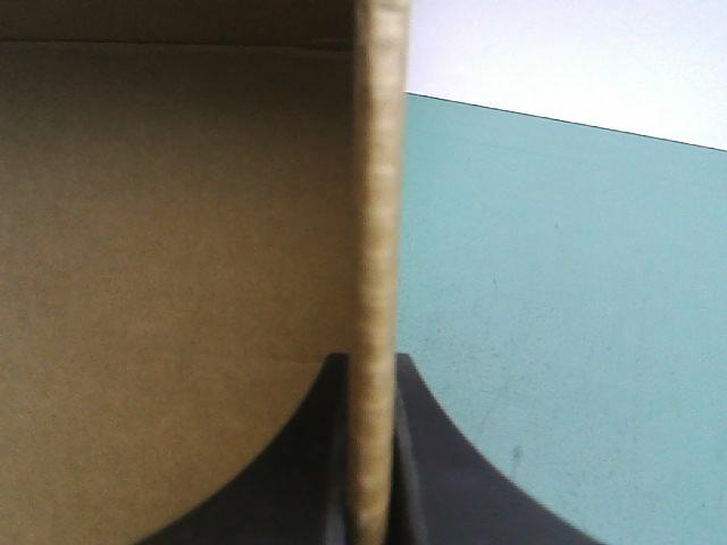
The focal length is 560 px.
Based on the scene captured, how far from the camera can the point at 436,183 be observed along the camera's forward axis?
569 millimetres

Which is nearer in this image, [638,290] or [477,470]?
[477,470]

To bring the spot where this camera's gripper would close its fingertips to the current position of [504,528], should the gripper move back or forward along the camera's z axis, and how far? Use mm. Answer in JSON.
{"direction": "back", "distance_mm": 60}

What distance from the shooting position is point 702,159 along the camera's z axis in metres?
0.583

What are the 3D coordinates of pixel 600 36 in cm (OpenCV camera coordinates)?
(24.6, -21.6, 58.5)

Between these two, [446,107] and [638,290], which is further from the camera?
[446,107]

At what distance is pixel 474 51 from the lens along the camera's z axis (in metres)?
0.616

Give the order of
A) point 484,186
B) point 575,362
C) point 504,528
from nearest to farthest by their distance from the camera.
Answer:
point 504,528
point 575,362
point 484,186

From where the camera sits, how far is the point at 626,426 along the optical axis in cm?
43.8

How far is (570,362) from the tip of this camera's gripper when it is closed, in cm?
38.9

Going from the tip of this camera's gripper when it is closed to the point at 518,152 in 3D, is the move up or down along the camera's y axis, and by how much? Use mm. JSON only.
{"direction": "up", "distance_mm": 130}

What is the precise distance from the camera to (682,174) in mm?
573

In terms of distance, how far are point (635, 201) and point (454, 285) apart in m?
0.207

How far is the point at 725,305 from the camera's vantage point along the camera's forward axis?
19.37 inches

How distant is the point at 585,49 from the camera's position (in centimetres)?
59.2

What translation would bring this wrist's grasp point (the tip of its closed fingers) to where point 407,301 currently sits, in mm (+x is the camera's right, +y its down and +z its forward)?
(39, 17, 375)

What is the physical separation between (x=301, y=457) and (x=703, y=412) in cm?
46.7

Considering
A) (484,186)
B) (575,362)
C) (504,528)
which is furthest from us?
(484,186)

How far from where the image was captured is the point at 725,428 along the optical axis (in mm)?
436

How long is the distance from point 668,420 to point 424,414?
426mm

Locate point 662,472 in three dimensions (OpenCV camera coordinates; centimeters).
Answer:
(22.3, 16.8, 41.9)

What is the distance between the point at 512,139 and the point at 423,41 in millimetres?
148

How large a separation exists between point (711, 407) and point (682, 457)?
0.167 feet

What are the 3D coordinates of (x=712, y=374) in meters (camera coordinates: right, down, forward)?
(0.284, 0.104, 0.459)

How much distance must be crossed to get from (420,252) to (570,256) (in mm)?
138

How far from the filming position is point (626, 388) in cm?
45.4

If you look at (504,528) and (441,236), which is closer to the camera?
(504,528)
